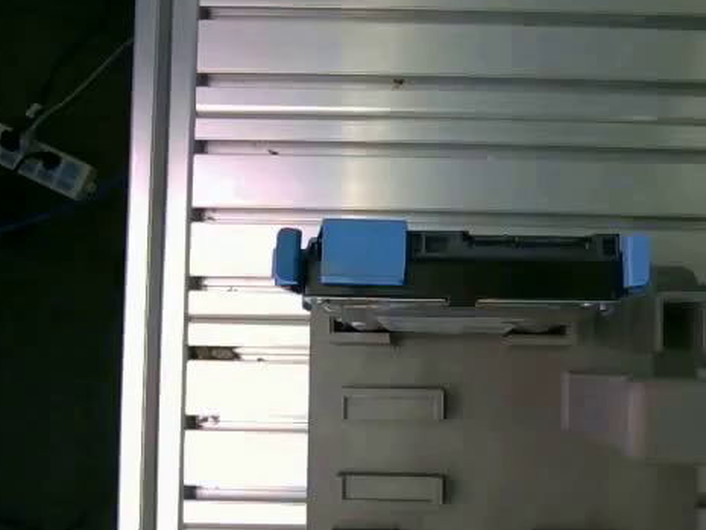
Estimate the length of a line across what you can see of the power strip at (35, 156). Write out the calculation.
Real size ≈ 7.4 cm
Opposite edges: (26, 177), (42, 143)
Apparent size = sqrt((42 - 26)^2 + (177 - 143)^2) = 38 px
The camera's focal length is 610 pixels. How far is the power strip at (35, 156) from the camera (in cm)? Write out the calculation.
Depth = focal length * real size / apparent size = 610 * 7.4 / 38 = 118.8 cm
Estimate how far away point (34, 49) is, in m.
1.190
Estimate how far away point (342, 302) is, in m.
0.198
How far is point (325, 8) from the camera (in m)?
0.352
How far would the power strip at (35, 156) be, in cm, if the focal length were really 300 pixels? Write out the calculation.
Depth = focal length * real size / apparent size = 300 * 7.4 / 38 = 58.4 cm
